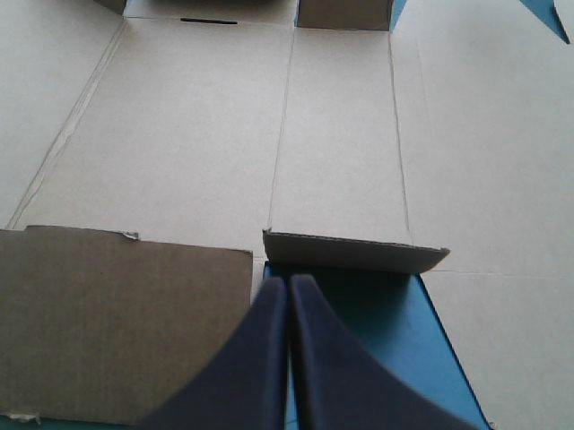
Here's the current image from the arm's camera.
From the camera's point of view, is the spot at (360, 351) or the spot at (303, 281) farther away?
The spot at (303, 281)
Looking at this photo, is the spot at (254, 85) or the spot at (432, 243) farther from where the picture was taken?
The spot at (254, 85)
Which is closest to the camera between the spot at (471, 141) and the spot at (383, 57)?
The spot at (471, 141)
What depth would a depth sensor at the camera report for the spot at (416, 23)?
465 mm
